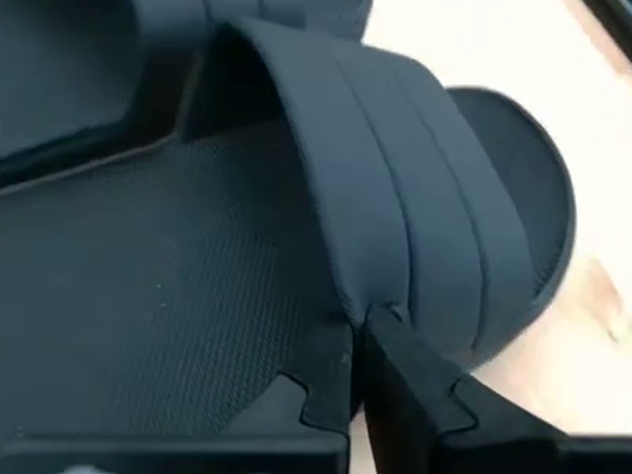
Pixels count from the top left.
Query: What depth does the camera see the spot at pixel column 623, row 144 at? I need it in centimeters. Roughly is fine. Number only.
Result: 30
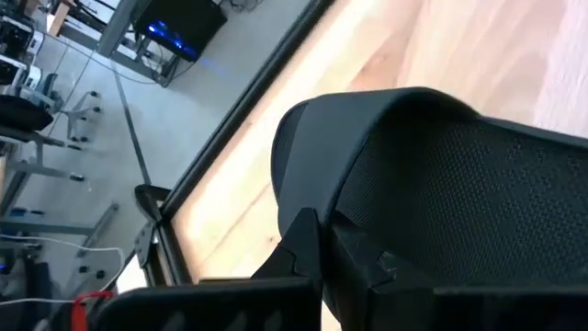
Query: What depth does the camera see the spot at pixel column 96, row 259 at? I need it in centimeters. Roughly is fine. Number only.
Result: 246
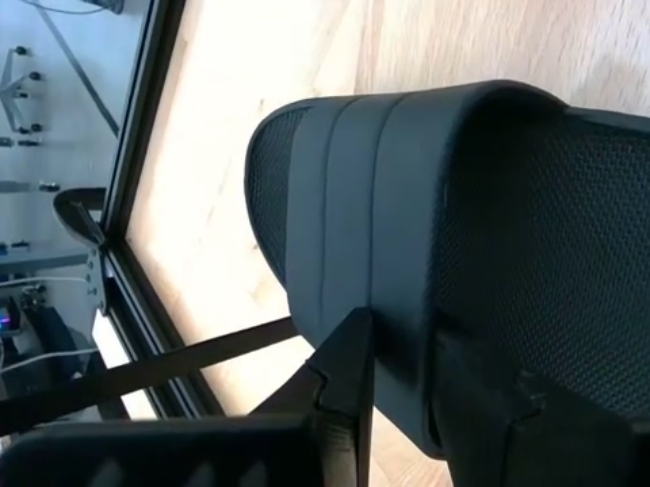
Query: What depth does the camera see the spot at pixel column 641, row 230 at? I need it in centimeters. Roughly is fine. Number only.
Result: 11
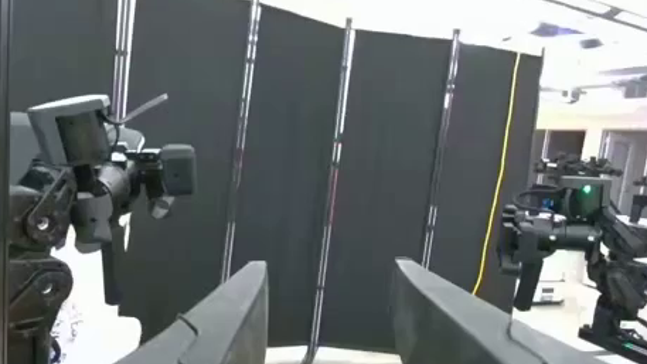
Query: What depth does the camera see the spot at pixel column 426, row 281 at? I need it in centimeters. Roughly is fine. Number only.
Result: 9
